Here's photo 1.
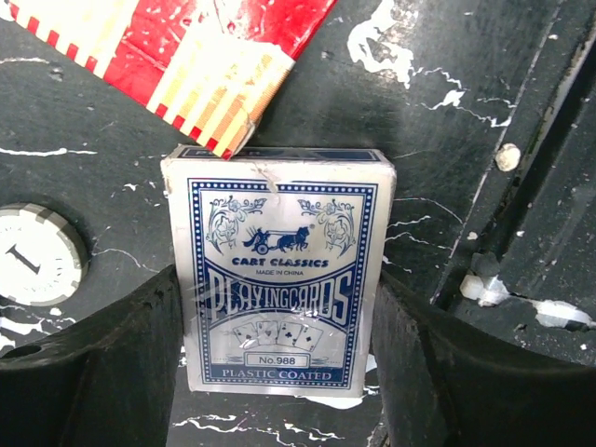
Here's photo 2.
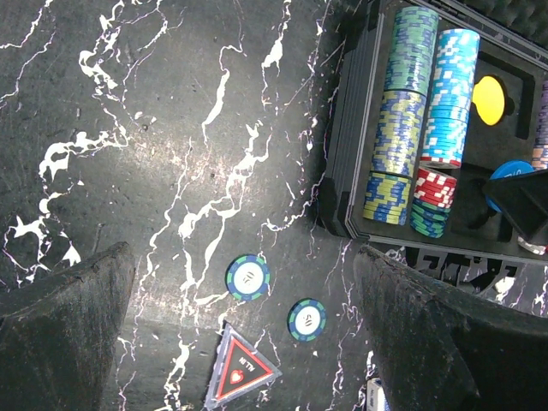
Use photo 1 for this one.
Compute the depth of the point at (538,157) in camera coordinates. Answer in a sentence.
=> The distance between the lens and the point at (538,157) is 0.137 meters.
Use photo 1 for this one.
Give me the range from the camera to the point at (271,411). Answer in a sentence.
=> Relative to the camera, the point at (271,411) sits at a depth of 0.181 meters.
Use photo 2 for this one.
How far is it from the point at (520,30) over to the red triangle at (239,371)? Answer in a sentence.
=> The Euclidean distance from the point at (520,30) to the red triangle at (239,371) measures 0.427 meters.
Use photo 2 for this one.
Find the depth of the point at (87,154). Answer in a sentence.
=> The distance between the lens and the point at (87,154) is 0.256 meters.
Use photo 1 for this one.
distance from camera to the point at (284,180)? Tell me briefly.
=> The depth of the point at (284,180) is 0.114 meters.
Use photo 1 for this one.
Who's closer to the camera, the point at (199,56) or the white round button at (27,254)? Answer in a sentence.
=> In the depth comparison of the point at (199,56) and the white round button at (27,254), the closer one is the point at (199,56).
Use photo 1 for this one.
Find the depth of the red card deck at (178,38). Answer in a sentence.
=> The range from the camera to the red card deck at (178,38) is 0.098 meters.
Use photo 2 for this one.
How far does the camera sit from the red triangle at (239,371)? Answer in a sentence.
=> The estimated depth of the red triangle at (239,371) from the camera is 0.310 meters.
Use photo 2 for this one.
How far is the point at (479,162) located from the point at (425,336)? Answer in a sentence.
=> The actual distance between the point at (479,162) and the point at (425,336) is close to 0.322 meters.
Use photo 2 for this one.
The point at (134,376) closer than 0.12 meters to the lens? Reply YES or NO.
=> NO
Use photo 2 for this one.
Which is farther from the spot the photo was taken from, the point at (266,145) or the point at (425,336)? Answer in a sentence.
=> Of the point at (266,145) and the point at (425,336), the one with the larger depth is the point at (266,145).
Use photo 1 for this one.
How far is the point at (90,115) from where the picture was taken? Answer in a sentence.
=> The camera is separated from the point at (90,115) by 0.126 meters.
